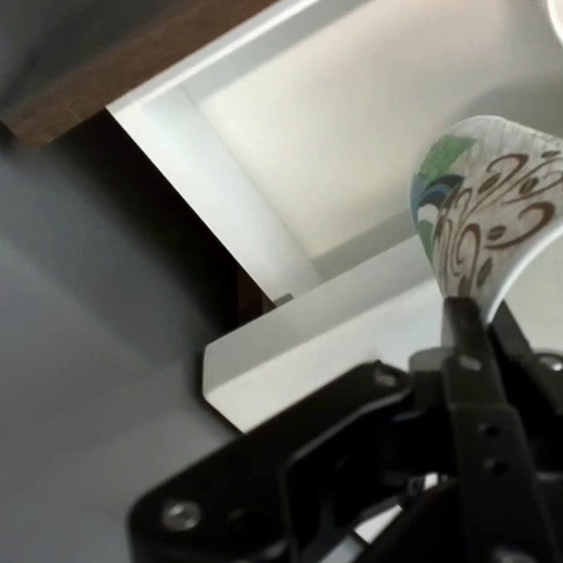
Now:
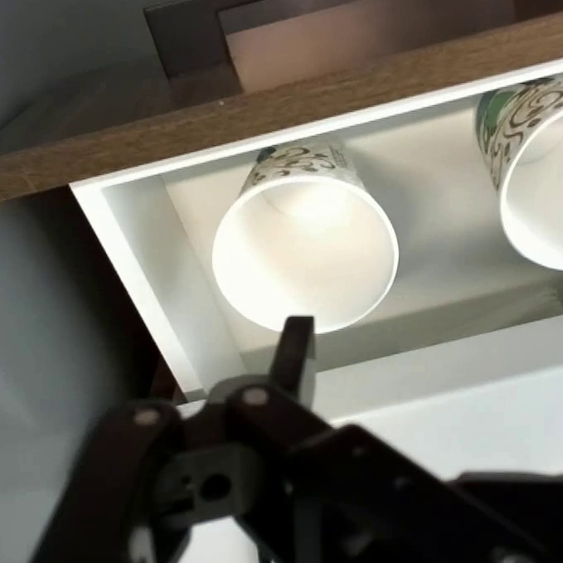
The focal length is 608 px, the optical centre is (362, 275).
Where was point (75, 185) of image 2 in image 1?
[116, 108]
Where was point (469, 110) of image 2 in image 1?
out of view
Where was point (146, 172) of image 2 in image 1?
[178, 77]
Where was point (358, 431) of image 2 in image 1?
on the gripper
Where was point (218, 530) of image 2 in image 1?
hidden
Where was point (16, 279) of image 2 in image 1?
[86, 221]
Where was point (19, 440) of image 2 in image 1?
[137, 368]
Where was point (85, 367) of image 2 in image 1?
[173, 297]
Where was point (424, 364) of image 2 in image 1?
hidden
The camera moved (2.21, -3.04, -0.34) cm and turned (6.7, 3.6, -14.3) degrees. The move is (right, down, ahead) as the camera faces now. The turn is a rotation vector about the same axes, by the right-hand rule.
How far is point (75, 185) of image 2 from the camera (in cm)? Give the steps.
In image 1: (116, 108)
Lens distortion: small
Without the rotation = (116, 108) rotated by (-6.7, -3.6, 14.3) degrees = (120, 119)
Disparity in y = 119 - 185 = -66 px
Pixels from centre = 119 - 275 = -156 px
Depth = (focal length * move down - pixels from centre * move ahead) / disparity = (608 * (-3.04) - (-156) * (-0.34)) / (-66) = (-1848.32 - 53.04) / (-66) = -1901.36 / (-66) = 28.8 cm
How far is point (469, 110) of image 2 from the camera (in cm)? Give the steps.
In image 1: out of view, so can't triangulate
Estimated depth ≈ 37.4 cm
